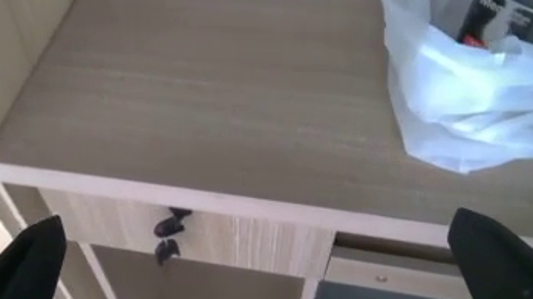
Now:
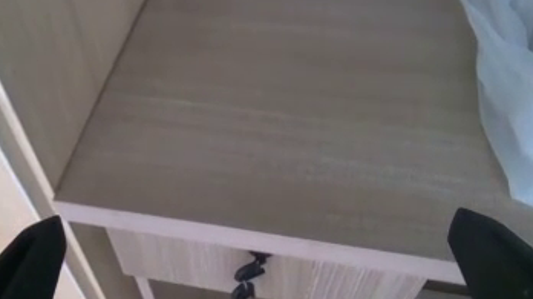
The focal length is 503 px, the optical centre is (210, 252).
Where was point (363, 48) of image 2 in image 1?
[287, 22]
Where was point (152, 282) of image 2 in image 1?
[95, 248]
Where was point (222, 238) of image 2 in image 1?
[143, 195]
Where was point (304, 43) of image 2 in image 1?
[231, 18]
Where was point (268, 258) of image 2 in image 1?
[188, 215]
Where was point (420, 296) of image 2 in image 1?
[335, 252]
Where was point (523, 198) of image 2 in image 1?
[416, 154]
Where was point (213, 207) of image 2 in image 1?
[130, 165]
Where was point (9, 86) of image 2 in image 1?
out of view
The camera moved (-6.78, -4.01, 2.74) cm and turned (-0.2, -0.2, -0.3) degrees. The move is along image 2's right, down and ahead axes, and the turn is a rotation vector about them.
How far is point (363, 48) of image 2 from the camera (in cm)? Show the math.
In image 1: (287, 22)
Lens distortion: small
Corrected for the turn = (287, 22) rotated by (0.2, 0.2, 0.3) degrees = (290, 20)
Shift in x = 290 − 363 = -73 px
Pixels from centre = 290 − 210 = 80 px
Depth = (focal length × move right − pixels from centre × move ahead) ÷ shift = (503 × (-6.78) − 80 × 2.74) ÷ (-73) = (-3410.34 − 219.2) ÷ (-73) = -3629.54 ÷ (-73) = 49.7 cm
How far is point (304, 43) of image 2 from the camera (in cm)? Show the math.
In image 1: (231, 18)
Lens distortion: small
Corrected for the turn = (231, 18) rotated by (0.2, 0.2, 0.3) degrees = (234, 16)
Shift in x = 234 − 304 = -70 px
Pixels from centre = 234 − 210 = 24 px
Depth = (focal length × move right − pixels from centre × move ahead) ÷ shift = (503 × (-6.78) − 24 × 2.74) ÷ (-70) = (-3410.34 − 65.76) ÷ (-70) = -3476.1 ÷ (-70) = 49.7 cm
